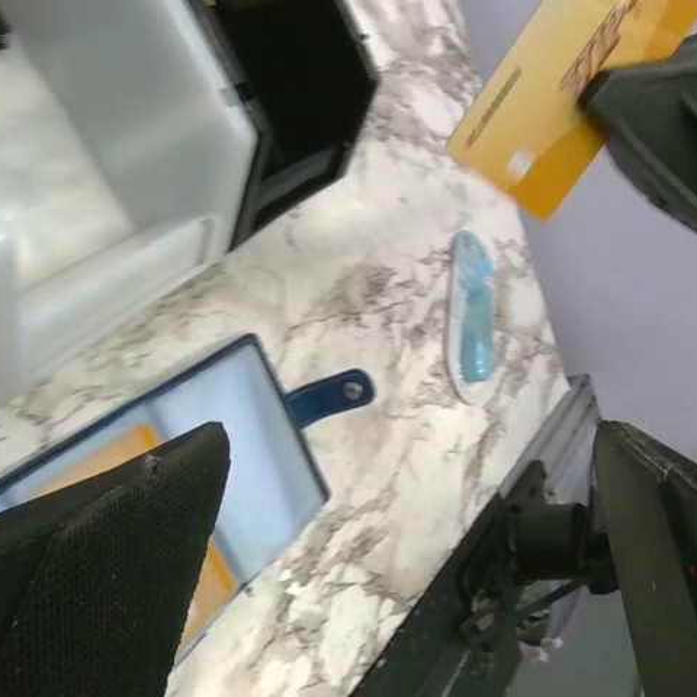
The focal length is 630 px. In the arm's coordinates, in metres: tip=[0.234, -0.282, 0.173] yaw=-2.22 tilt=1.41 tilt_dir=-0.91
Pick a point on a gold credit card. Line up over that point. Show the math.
Gold credit card: pixel (527, 141)
Where the gripper would land: (40, 496)
Gap right in the image: about 0.024 m
Gap up in the image: about 0.094 m
Image right, in the arm's axes = (cos(yaw), sin(yaw)) = (cos(-2.22), sin(-2.22)) = (-0.605, -0.797)
Image up, in the arm's axes = (-sin(yaw), cos(yaw)) = (0.797, -0.605)
Move = gap right * image right + gap up * image up = 0.024 * (-0.605, -0.797) + 0.094 * (0.797, -0.605) = (0.060, -0.076) m
Target = tip + move = (0.234, -0.282) + (0.060, -0.076) = (0.294, -0.358) m
Distance to move = sqrt(0.060^2 + (-0.076)^2) = 0.097 m
Lined up to begin with (within 0.02 m)? 0.097 >= 0.02, so no
